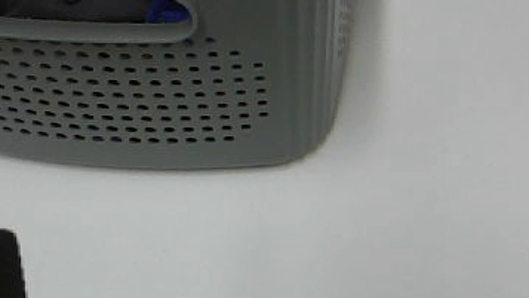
1. Would nudging the camera rightward bring the grey perforated basket near <142, 80> closer to the middle of the view?
No.
2. Dragging the grey perforated basket near <142, 80> to the right in the image: away from the centre or toward the centre?
Toward the centre.
